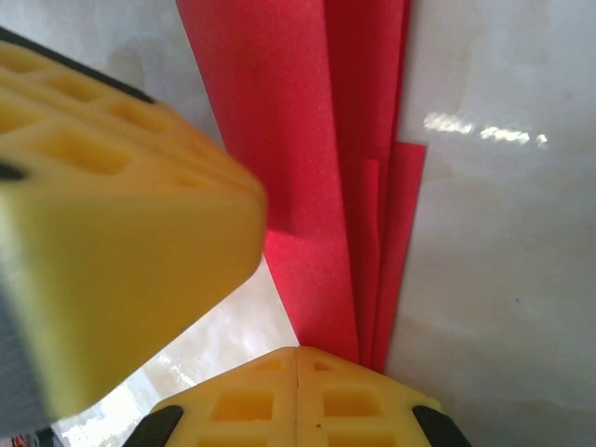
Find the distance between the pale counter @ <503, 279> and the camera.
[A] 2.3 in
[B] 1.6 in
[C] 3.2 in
A
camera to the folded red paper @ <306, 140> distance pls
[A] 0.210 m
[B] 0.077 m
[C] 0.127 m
B
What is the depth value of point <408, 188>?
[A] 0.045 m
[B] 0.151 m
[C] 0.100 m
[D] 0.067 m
D
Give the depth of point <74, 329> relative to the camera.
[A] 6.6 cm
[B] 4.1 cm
B
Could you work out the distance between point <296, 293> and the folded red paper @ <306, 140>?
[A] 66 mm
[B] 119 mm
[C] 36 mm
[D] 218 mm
C
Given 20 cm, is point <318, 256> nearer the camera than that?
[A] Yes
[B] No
A
